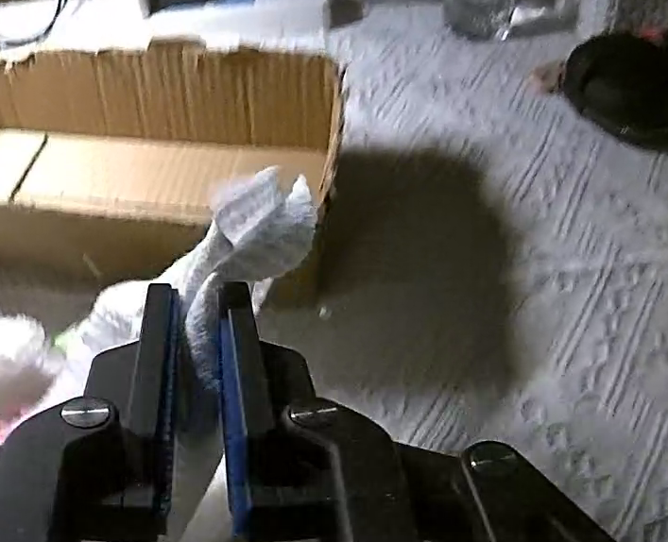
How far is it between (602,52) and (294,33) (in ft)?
0.790

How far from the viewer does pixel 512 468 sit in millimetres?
80

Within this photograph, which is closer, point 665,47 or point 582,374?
point 582,374

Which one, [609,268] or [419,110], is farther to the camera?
[419,110]

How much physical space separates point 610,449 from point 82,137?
36.4 cm

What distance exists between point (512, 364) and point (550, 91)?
8.46 inches

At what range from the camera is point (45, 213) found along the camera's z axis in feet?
0.764

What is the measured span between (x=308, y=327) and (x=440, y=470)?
20.0 centimetres

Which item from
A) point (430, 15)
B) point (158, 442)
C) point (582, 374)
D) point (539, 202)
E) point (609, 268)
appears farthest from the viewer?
point (430, 15)

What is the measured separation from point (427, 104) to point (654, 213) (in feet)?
0.559

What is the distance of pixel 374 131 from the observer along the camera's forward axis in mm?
366

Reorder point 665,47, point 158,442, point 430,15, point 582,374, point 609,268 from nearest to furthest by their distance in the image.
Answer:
1. point 158,442
2. point 582,374
3. point 609,268
4. point 665,47
5. point 430,15

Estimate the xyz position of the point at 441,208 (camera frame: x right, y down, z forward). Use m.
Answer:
(0.062, -0.034, 0.327)

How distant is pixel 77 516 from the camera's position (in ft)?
0.234

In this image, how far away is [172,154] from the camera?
1.143ft

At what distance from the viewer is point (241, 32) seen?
429 millimetres

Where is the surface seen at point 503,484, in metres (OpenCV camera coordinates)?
(0.025, 0.031, 0.077)

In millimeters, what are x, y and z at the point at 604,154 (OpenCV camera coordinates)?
(180, -65, 347)

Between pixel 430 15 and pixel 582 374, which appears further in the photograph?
pixel 430 15

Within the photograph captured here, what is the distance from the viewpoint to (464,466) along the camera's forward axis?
0.081 m

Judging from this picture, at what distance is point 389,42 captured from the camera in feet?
1.398

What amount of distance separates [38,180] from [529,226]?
0.300 metres

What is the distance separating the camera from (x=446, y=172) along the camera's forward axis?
342 millimetres
